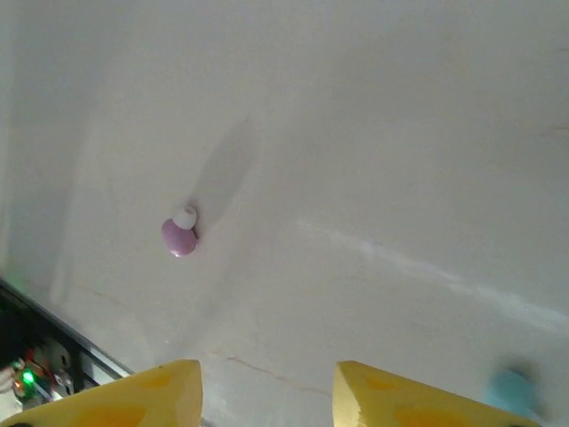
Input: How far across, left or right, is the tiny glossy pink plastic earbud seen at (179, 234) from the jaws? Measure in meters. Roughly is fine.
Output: left 0.05 m
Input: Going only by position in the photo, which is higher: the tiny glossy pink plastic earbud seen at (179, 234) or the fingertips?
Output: the tiny glossy pink plastic earbud seen at (179, 234)
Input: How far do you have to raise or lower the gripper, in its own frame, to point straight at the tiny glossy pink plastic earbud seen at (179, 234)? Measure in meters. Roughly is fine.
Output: down 0.03 m
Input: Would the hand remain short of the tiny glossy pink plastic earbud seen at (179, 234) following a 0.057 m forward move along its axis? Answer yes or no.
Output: yes
